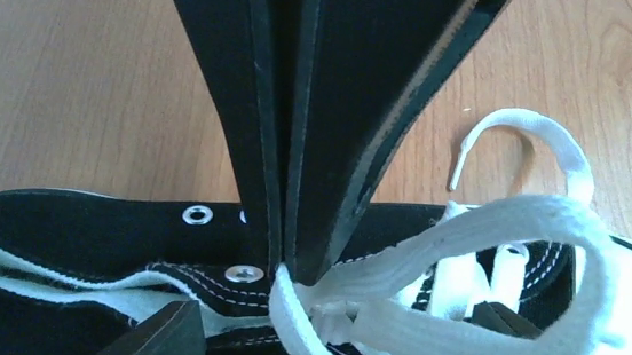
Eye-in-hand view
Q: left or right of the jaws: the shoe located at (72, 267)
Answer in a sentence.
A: Compared with the jaws, the shoe located at (72, 267) is off to the left.
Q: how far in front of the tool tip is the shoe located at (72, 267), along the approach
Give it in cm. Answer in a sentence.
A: Only counting the approach direction, the shoe located at (72, 267) is forward of the fingertip plane by 2.9 centimetres.
